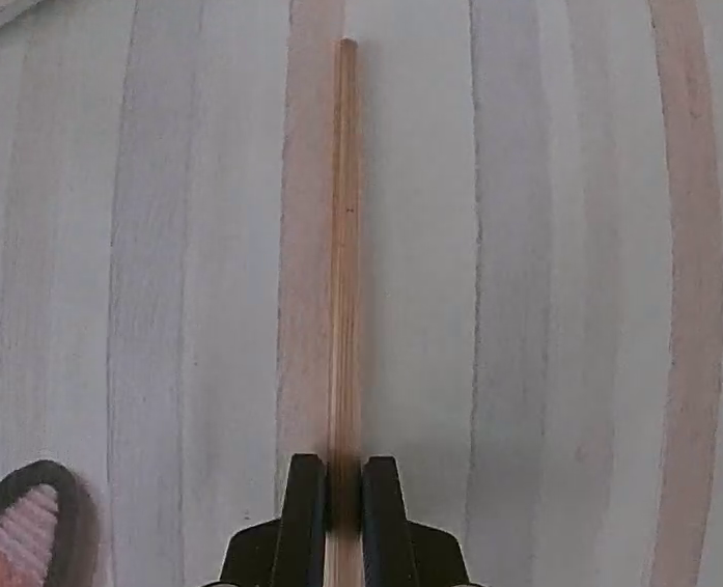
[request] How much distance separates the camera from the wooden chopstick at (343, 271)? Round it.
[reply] 0.13 m
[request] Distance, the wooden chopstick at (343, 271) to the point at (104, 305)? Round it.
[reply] 0.05 m
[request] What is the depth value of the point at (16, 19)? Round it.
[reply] 0.14 m
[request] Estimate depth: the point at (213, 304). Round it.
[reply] 0.13 m
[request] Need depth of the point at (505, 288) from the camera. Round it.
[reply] 0.13 m
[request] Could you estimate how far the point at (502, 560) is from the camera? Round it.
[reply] 0.12 m
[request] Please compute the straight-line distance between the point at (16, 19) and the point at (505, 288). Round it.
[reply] 0.14 m
